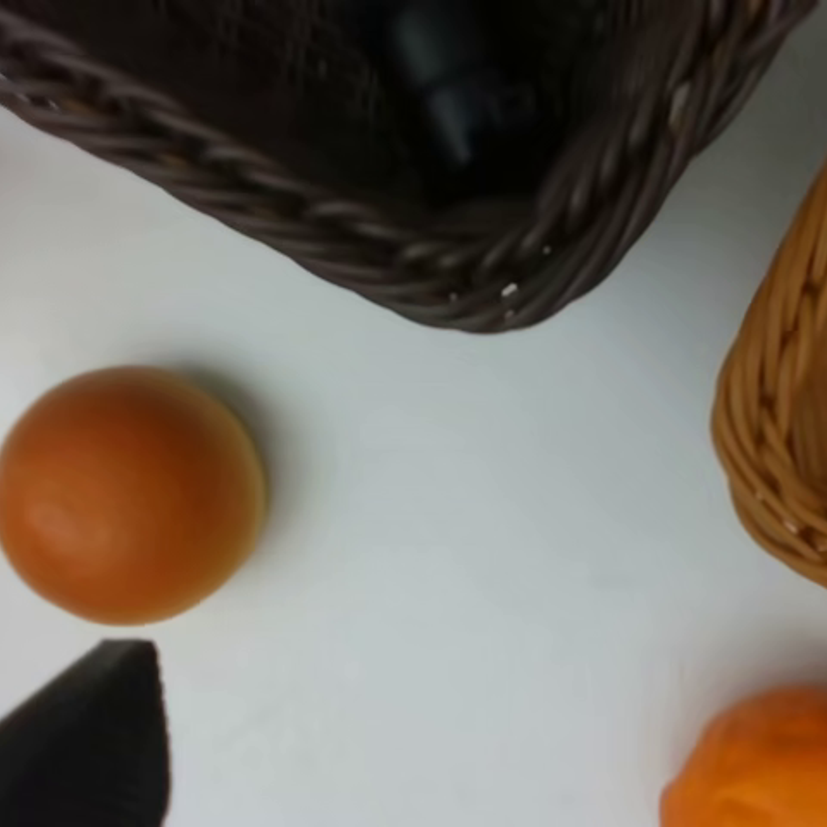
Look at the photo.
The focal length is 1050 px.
Operator: Should the peach-like fruit at (x=126, y=490) go left or right if it is to be horizontally centred in this photo?
Robot: Right
Operator: If the robot picked up the orange at (x=767, y=757), would it need to carry it left or right to reach the peach-like fruit at (x=126, y=490)?
Robot: Left
Operator: Toward the peach-like fruit at (x=126, y=490) in the image: is the orange at (x=767, y=757) moved up or down?
Robot: Up
Operator: Is the peach-like fruit at (x=126, y=490) narrow enough for a parallel gripper with a 3.5 inches stroke? Return a boolean.
Robot: True
